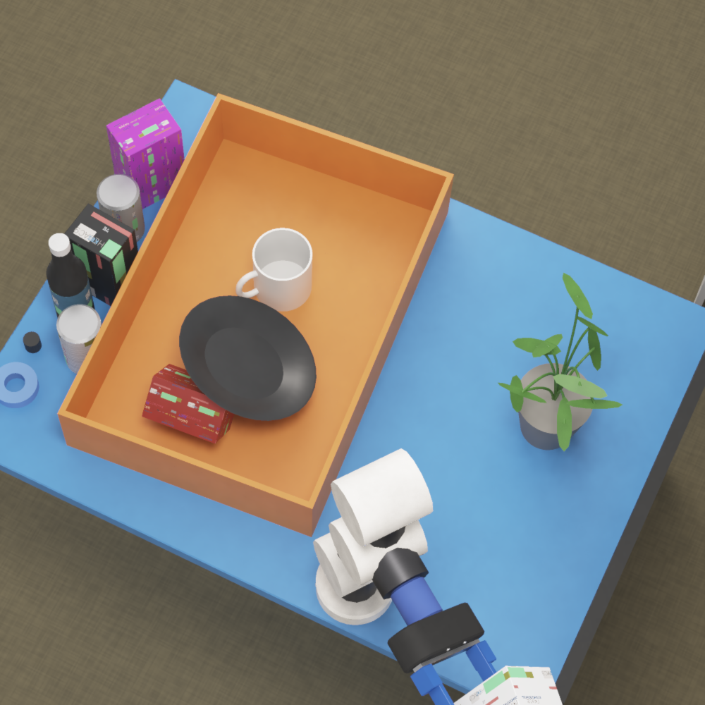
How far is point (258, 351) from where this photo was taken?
277.4 cm

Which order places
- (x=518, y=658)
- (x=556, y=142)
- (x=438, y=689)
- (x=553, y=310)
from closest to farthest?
(x=438, y=689) → (x=518, y=658) → (x=553, y=310) → (x=556, y=142)

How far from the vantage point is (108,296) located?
2.827m

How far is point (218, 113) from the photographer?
2907 millimetres

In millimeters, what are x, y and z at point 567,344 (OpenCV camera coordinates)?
(338, -13, 2851)

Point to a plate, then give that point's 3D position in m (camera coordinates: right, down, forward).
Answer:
(247, 357), at (-0.159, 0.008, 2.757)

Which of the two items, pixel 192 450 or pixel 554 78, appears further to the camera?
pixel 554 78

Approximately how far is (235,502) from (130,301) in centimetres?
35.6

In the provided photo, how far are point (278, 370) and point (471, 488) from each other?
0.345m

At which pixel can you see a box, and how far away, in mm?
(185,406), 2694 mm

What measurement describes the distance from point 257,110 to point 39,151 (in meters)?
0.966

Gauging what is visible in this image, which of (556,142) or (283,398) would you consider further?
(556,142)

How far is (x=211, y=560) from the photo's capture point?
2681 mm

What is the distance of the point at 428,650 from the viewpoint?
2.204 meters

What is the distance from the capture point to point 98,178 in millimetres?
3688

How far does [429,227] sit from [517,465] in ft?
1.279

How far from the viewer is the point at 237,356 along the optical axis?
2.750 metres

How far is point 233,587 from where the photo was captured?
10.904 feet

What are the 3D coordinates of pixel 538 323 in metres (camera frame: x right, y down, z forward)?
(0.295, -0.045, 2.865)
